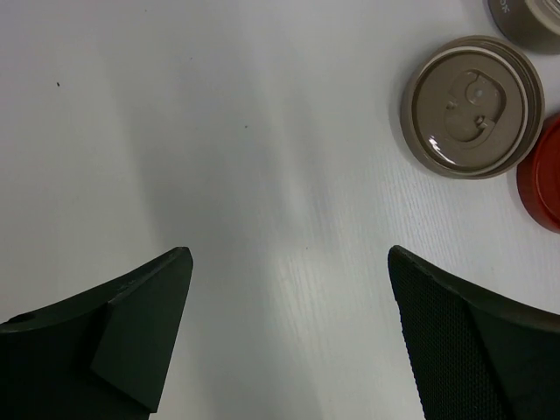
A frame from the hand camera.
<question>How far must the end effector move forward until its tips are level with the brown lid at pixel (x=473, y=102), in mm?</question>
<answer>About 174 mm.</answer>
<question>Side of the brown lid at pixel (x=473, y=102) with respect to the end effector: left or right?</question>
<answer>Right.</answer>
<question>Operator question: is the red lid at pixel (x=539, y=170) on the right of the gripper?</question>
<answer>Yes.</answer>
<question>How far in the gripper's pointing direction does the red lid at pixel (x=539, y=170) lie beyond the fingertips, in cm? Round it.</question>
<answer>About 13 cm.</answer>
